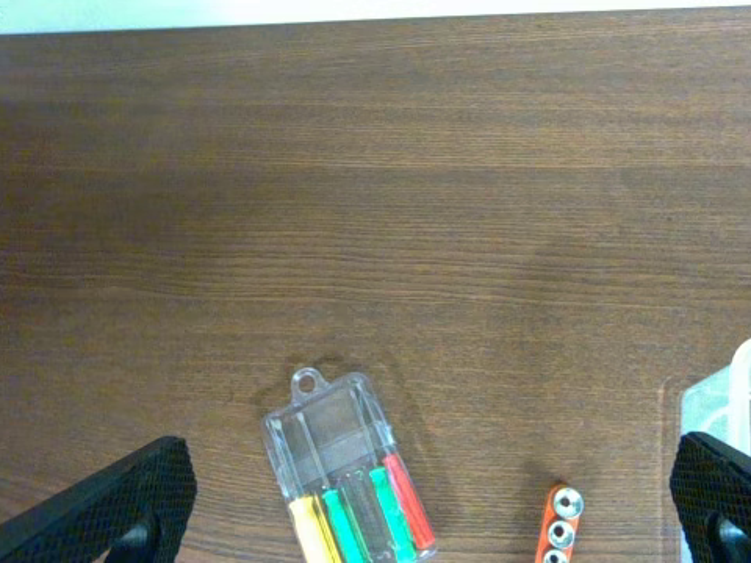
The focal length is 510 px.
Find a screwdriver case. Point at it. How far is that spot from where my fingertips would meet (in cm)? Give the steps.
Where the fingertips would meet: at (431, 463), depth ≈ 9.5 cm
Screwdriver case: at (357, 510), depth ≈ 29.8 cm
Ahead = object depth - fingertip depth = 29.8 - 9.5 = 20.3 cm
Right of the fingertips ≈ -4.5 cm
Down from the fingertips ≈ 10.0 cm
Total distance = sqrt(ahead^2 + right^2 + down^2) = sqrt(20.3^2 + (-4.5)^2 + 10.0^2) = 23.1 cm
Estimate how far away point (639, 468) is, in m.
0.297
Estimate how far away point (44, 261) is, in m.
0.386
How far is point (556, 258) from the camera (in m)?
0.345
